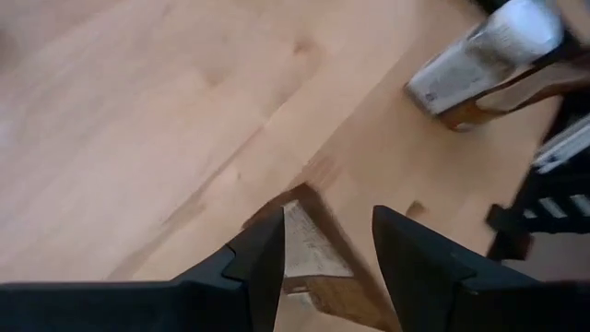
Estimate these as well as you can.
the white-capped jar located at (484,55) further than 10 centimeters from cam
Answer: yes
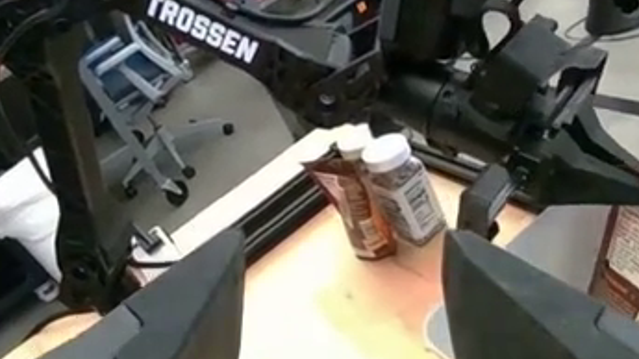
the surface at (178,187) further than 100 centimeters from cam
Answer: yes
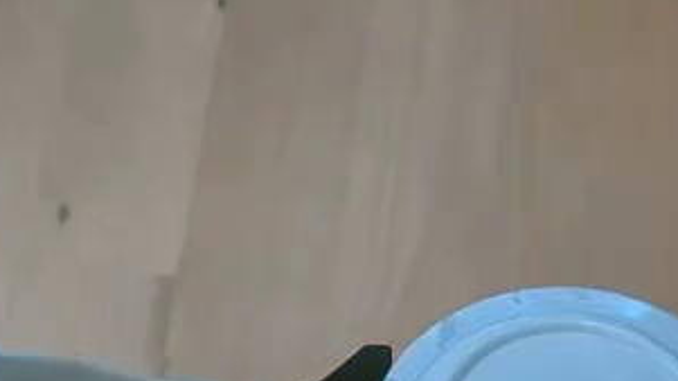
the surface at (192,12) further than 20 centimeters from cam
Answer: yes
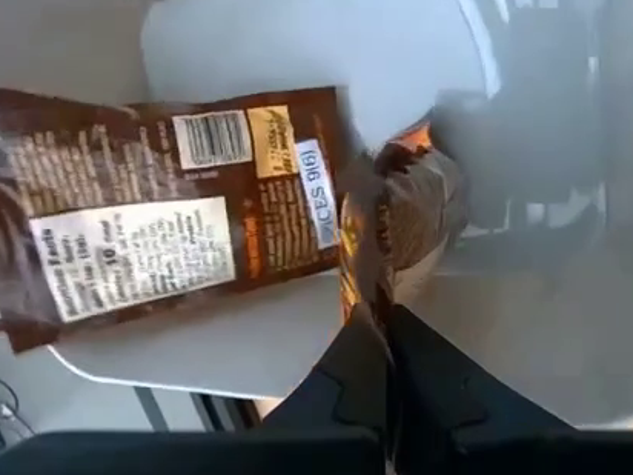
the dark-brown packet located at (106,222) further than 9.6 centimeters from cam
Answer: yes
